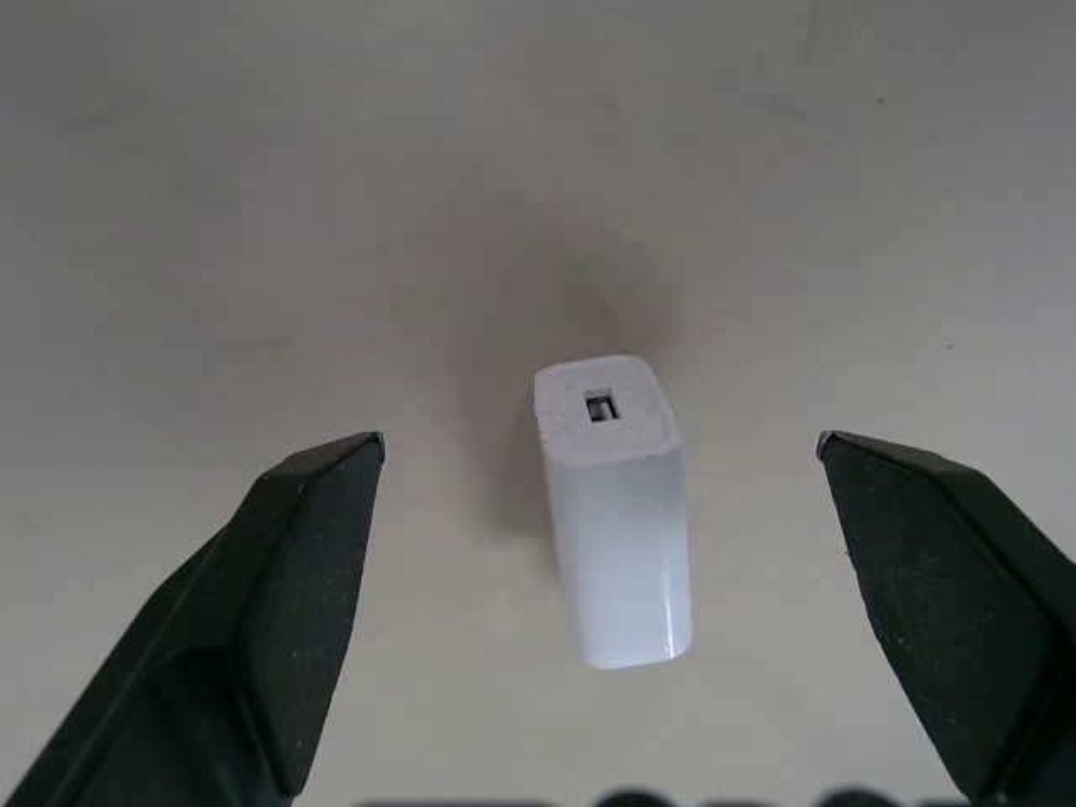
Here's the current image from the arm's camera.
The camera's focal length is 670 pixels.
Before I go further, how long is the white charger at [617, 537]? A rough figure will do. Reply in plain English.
I'd guess 57 millimeters.

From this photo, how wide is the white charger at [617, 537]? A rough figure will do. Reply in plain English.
I'd put it at 22 millimeters.

